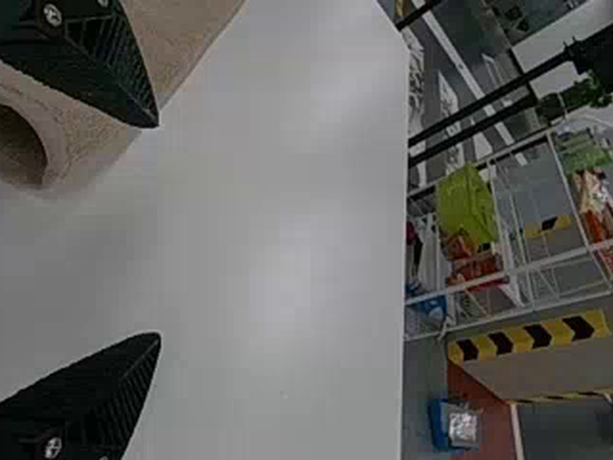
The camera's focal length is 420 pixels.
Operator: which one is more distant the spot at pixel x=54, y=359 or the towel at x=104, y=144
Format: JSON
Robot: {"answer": "towel at x=104, y=144"}
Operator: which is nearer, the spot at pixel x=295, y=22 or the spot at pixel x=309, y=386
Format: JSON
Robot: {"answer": "spot at pixel x=309, y=386"}
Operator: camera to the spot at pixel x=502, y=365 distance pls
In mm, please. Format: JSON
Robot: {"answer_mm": 2268}
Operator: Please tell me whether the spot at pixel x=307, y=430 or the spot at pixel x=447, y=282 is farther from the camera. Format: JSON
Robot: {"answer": "spot at pixel x=447, y=282"}
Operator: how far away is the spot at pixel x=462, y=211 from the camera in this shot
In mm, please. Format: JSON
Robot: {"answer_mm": 1808}
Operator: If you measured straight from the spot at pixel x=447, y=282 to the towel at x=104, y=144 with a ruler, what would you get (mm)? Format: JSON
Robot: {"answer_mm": 1610}
